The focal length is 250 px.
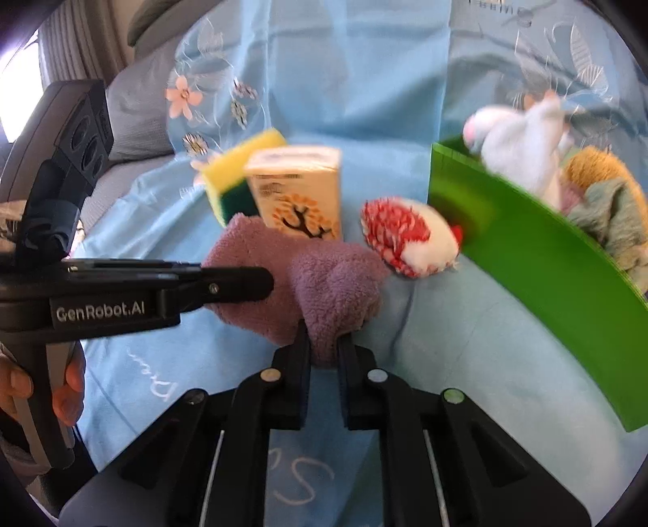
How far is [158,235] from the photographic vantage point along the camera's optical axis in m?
0.239

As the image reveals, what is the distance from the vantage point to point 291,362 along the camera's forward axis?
8.4 cm

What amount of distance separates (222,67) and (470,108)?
0.401 metres

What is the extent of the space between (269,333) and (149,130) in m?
0.575

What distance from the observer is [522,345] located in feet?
0.366

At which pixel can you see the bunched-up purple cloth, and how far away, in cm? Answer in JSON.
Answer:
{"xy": [332, 284], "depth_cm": 11.1}

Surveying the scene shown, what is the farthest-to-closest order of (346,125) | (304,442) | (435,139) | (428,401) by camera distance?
(346,125), (435,139), (304,442), (428,401)

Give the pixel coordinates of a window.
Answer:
(16, 93)

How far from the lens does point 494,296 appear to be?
138 millimetres

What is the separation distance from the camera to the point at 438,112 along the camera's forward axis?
23.0 centimetres

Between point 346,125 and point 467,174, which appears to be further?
point 346,125

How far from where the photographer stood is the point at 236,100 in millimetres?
336

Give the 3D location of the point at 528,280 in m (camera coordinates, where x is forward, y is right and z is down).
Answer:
(0.118, 0.127, 0.010)

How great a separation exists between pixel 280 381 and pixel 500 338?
5.14 inches

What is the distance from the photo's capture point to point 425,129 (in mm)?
258

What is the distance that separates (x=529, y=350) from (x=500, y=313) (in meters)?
0.033

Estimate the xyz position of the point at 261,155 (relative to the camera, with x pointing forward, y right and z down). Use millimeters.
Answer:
(144, -41, -70)

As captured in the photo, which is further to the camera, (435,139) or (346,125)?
(346,125)

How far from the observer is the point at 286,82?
0.956ft
